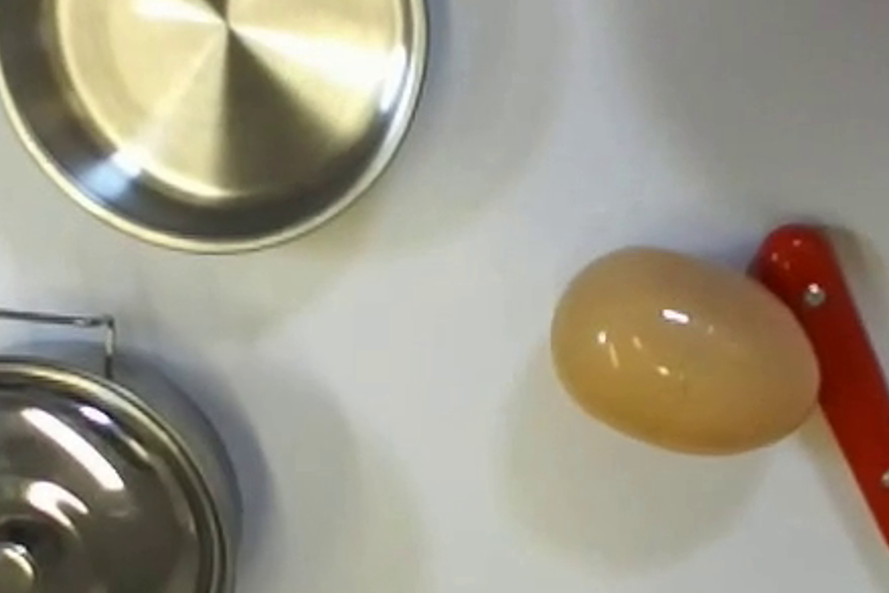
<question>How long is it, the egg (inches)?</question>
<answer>2.4</answer>
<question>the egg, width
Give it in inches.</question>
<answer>1.6</answer>
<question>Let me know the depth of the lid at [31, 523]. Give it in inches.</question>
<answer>13.7</answer>
